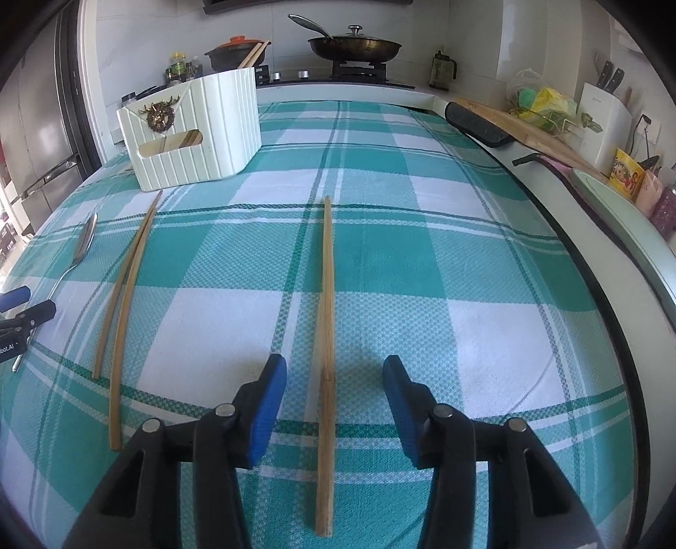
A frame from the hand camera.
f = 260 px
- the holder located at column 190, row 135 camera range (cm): 21.3
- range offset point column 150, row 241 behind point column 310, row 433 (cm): 8.6
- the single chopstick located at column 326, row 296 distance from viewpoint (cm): 15.1
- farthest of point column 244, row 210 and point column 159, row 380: point column 244, row 210
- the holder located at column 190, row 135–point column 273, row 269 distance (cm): 19.8
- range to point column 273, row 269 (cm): 16.8
